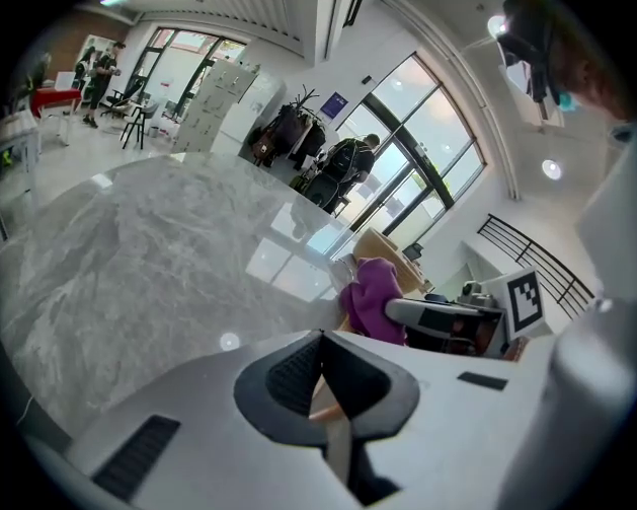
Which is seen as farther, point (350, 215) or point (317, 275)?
point (350, 215)

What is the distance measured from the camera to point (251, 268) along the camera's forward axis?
164 millimetres

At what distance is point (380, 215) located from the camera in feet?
12.190

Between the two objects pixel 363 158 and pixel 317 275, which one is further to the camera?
pixel 363 158

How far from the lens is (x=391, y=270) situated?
0.192 meters

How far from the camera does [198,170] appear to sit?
0.224 meters

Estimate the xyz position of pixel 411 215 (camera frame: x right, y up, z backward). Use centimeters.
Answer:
(251.0, 106.9, -369.2)

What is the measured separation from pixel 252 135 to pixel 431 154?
3.959 meters

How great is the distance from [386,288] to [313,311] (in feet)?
0.310

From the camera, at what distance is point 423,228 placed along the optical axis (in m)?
3.887

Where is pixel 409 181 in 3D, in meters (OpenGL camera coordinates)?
(2.241, 1.803, -3.240)

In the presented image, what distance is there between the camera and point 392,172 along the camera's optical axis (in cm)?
314.8

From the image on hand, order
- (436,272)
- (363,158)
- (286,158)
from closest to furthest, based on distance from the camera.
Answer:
(363,158) → (286,158) → (436,272)

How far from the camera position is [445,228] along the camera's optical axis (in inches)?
138.07

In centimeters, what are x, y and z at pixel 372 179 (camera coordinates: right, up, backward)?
(124.4, 174.6, -324.4)

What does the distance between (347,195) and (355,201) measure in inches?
10.14

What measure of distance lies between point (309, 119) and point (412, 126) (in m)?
2.414

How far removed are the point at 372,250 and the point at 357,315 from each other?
8.80 inches

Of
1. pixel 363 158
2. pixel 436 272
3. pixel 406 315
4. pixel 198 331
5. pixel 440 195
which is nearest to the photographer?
pixel 198 331

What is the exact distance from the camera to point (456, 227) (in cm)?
348.0

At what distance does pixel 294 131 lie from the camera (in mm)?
1802

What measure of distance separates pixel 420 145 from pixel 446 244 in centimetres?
283.4

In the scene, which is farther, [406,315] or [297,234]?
[297,234]
